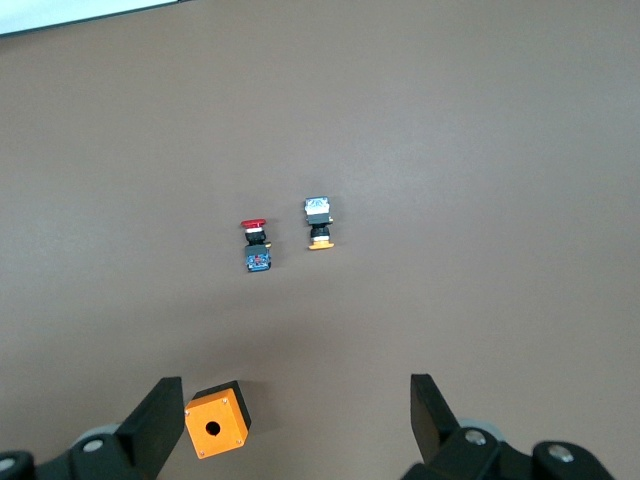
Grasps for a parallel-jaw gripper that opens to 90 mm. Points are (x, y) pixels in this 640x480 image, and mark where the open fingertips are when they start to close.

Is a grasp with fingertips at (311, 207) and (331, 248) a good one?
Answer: No

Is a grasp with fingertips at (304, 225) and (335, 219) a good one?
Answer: Yes

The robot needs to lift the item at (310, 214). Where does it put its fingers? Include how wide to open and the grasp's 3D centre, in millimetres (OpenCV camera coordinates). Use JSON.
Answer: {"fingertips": [[302, 225], [337, 220]], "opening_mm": 55, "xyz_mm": [-4, -29, 596]}

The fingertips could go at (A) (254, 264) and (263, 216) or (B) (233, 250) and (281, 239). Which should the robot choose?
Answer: B

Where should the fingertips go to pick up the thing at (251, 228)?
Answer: [[240, 246], [275, 243]]

